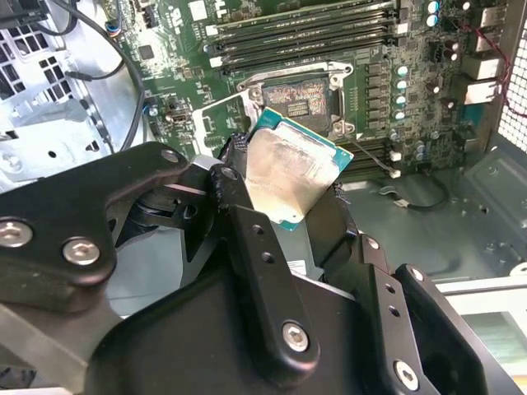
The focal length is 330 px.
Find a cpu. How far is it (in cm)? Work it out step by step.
Location: (296, 164)
Endpoints: (247, 149), (322, 193)
Apparent size = √((322 - 247)² + (193 - 149)²) = 87 px
Actual size ≈ 4.0 cm
Depth = focal length · actual size / apparent size = 330 · 4.0 / 87 = 15.2 cm
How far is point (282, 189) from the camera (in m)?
0.150
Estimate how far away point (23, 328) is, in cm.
5.4
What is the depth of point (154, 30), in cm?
26.7
